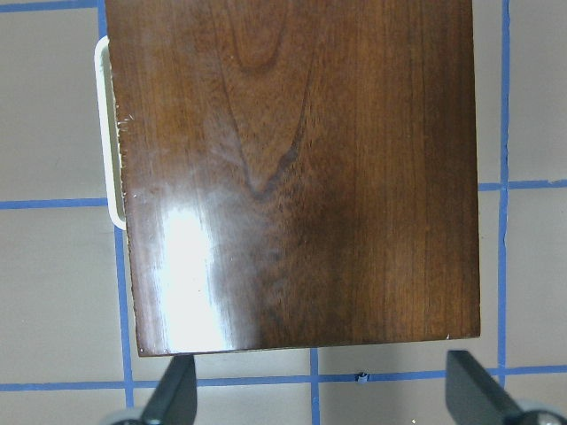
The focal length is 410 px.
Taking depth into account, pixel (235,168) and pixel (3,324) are 0.473 meters apart.
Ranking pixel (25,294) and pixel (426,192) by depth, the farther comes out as pixel (25,294).
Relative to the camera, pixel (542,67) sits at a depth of 0.491 meters.
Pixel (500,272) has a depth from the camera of 0.534 meters.
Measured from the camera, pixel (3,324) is 0.541 meters away.
